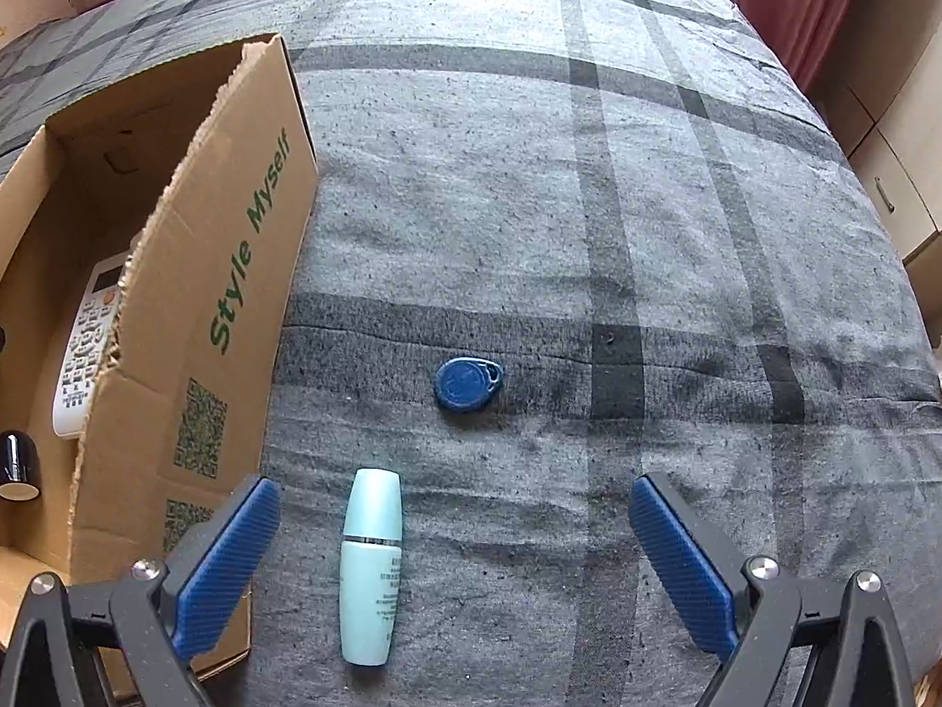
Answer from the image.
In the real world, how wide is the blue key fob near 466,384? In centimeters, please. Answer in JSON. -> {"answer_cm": 3.2}
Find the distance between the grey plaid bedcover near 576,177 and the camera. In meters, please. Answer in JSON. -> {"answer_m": 0.271}
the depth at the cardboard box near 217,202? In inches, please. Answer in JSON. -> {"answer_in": 5.7}
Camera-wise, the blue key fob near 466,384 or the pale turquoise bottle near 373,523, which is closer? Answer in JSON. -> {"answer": "pale turquoise bottle"}
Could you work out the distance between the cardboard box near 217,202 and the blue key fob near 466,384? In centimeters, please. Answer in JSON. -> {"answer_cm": 13.9}
